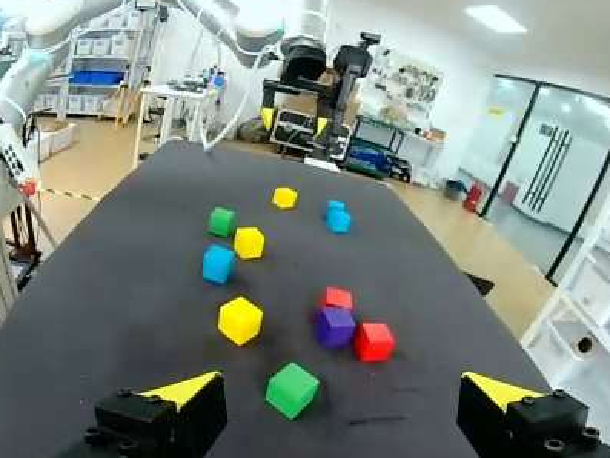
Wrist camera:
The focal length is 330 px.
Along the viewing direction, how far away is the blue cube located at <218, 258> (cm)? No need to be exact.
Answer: 35
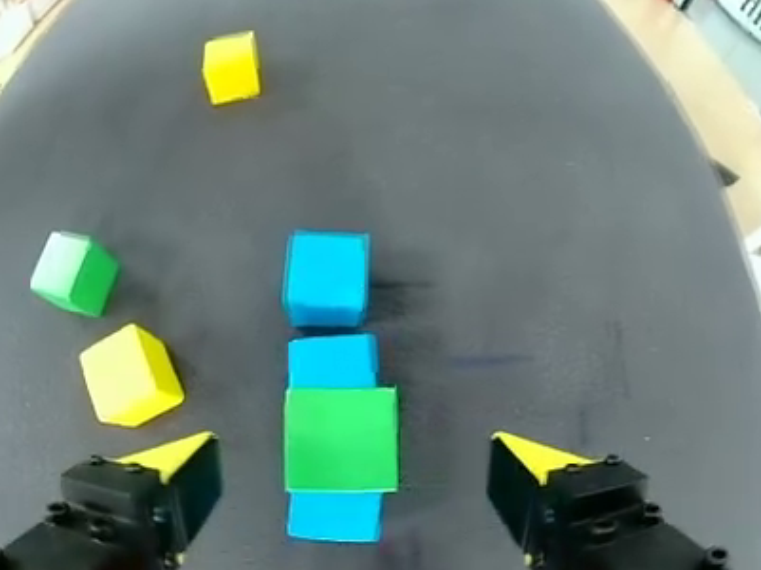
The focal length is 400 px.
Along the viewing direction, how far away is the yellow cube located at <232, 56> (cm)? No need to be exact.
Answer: 20
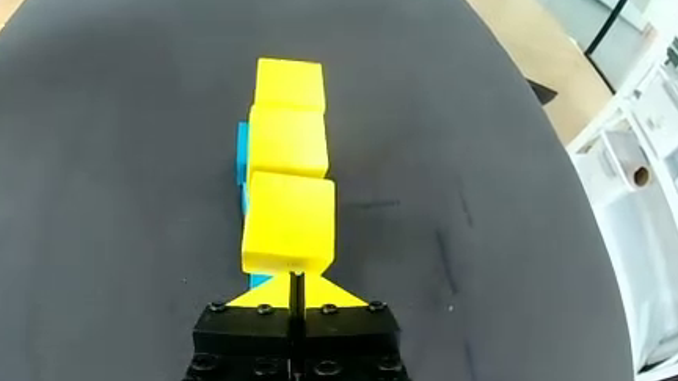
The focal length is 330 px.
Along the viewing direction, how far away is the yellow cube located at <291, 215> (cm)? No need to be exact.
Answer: 11
